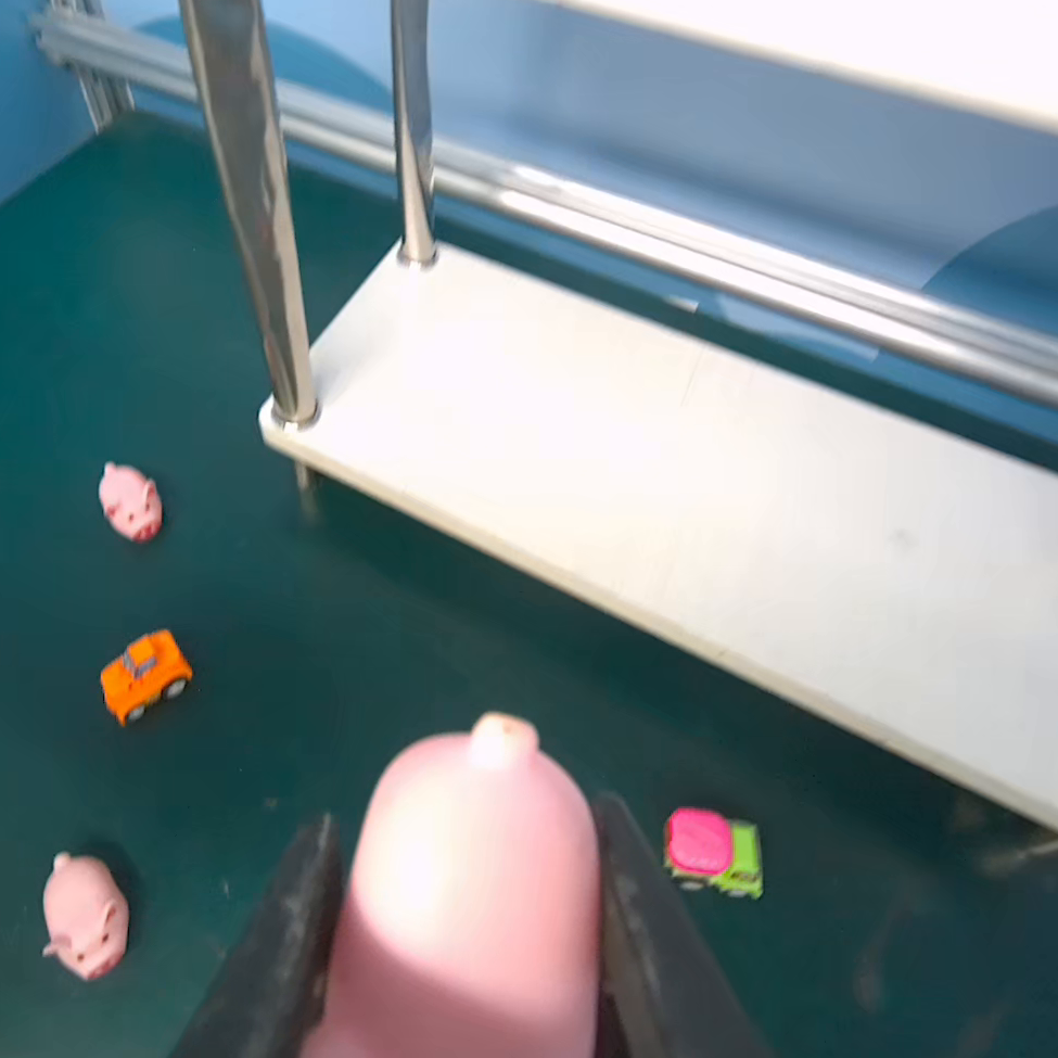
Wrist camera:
To put the orange car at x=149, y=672 dead centre, is aiming the camera a bit more to the right the correct fix?
A: yes B: no
B
If you ran np.fliplr on the photo, which side would the orange car appear on, right or left?
A: left B: right
B
